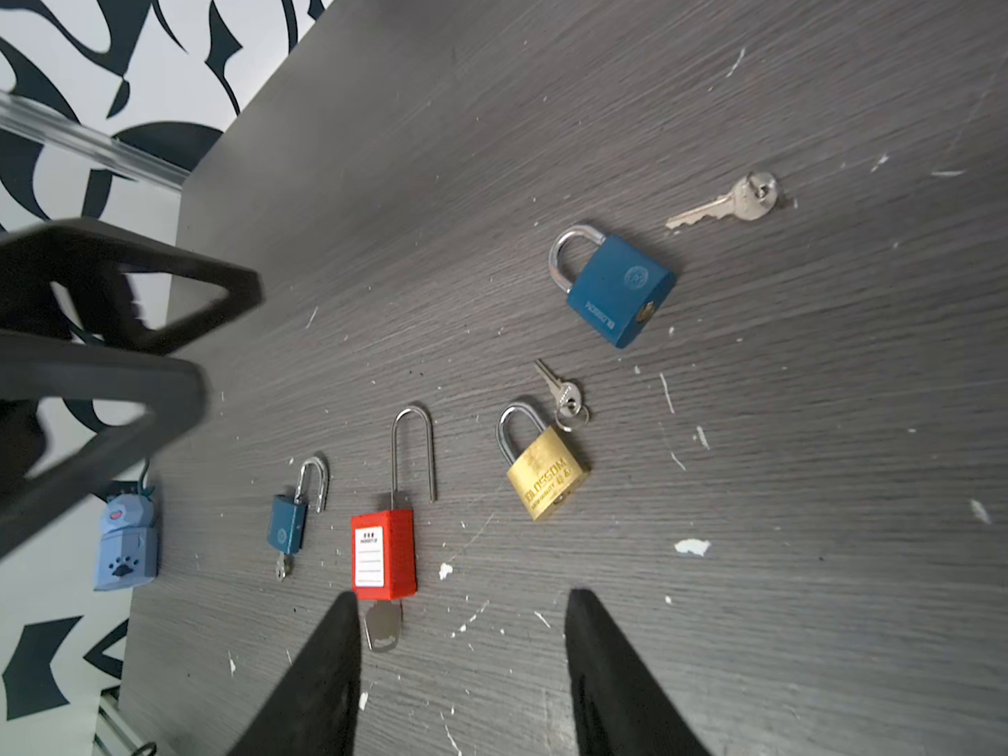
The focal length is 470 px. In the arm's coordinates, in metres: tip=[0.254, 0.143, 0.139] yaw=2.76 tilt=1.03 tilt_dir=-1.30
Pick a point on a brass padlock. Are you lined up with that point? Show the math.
Brass padlock: at (545, 476)
Where the gripper would land, going straight down: (694, 555)
Offset right in the picture ≈ -0.058 m
Offset up in the picture ≈ 0.029 m
Picture right, in the arm's axes = (cos(yaw), sin(yaw)) = (cos(2.76), sin(2.76)) = (-0.928, 0.372)
Picture up, in the arm's axes = (-sin(yaw), cos(yaw)) = (-0.372, -0.928)
Move = offset right * picture right + offset up * picture up = -0.058 * (-0.928, 0.372) + 0.029 * (-0.372, -0.928) = (0.043, -0.048) m
Target = tip + move = (0.254, 0.143) + (0.043, -0.048) = (0.297, 0.095) m
Length of the move = sqrt(0.043^2 + (-0.048)^2) = 0.064 m
Lined up (within 0.02 m)? 0.064 >= 0.02, so no
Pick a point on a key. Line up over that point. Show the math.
Key: at (754, 194)
Where the gripper would land, going straight down: (694, 555)
Offset right in the picture ≈ 0.042 m
Offset up in the picture ≈ 0.128 m
Picture right, in the arm's axes = (cos(yaw), sin(yaw)) = (cos(2.76), sin(2.76)) = (-0.928, 0.372)
Picture up, in the arm's axes = (-sin(yaw), cos(yaw)) = (-0.372, -0.928)
Move = offset right * picture right + offset up * picture up = 0.042 * (-0.928, 0.372) + 0.128 * (-0.372, -0.928) = (-0.087, -0.103) m
Target = tip + move = (0.254, 0.143) + (-0.087, -0.103) = (0.167, 0.040) m
Length of the move = sqrt((-0.087)^2 + (-0.103)^2) = 0.135 m
Lined up already (within 0.02 m)? 0.135 >= 0.02, so no
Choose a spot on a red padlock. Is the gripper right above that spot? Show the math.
Red padlock: at (382, 531)
Where the gripper would land, going straight down: (694, 555)
Offset right in the picture ≈ -0.166 m
Offset up in the picture ≈ 0.002 m
Picture right, in the arm's axes = (cos(yaw), sin(yaw)) = (cos(2.76), sin(2.76)) = (-0.928, 0.372)
Picture up, in the arm's axes = (-sin(yaw), cos(yaw)) = (-0.372, -0.928)
Move = offset right * picture right + offset up * picture up = -0.166 * (-0.928, 0.372) + 0.002 * (-0.372, -0.928) = (0.153, -0.064) m
Target = tip + move = (0.254, 0.143) + (0.153, -0.064) = (0.407, 0.079) m
Length of the move = sqrt(0.153^2 + (-0.064)^2) = 0.166 m
Lined up (within 0.02 m)? 0.166 >= 0.02, so no
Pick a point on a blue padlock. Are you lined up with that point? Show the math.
Blue padlock: at (618, 290)
Where the gripper would land, going straight down: (694, 555)
Offset right in the picture ≈ -0.012 m
Offset up in the picture ≈ 0.102 m
Picture right, in the arm's axes = (cos(yaw), sin(yaw)) = (cos(2.76), sin(2.76)) = (-0.928, 0.372)
Picture up, in the arm's axes = (-sin(yaw), cos(yaw)) = (-0.372, -0.928)
Move = offset right * picture right + offset up * picture up = -0.012 * (-0.928, 0.372) + 0.102 * (-0.372, -0.928) = (-0.027, -0.099) m
Target = tip + move = (0.254, 0.143) + (-0.027, -0.099) = (0.227, 0.044) m
Length of the move = sqrt((-0.027)^2 + (-0.099)^2) = 0.103 m
Lined up (within 0.02 m)? 0.103 >= 0.02, so no
